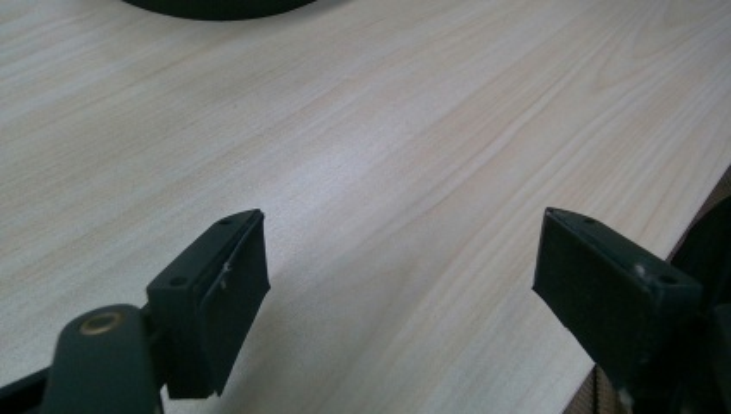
In camera coordinates, the point at <4, 240> has a depth of 11.7 centimeters.
In camera coordinates, the point at <264, 138> has a depth of 14.6 centimeters.
In camera coordinates, the point at <347, 23> has a depth of 17.5 centimeters.
In camera coordinates, the point at <673, 390> has a depth of 6.6 centimeters.
In camera coordinates, the point at <257, 266> has a depth of 9.2 centimeters.
In camera coordinates, the point at <526, 116> has a depth of 17.4 centimeters.
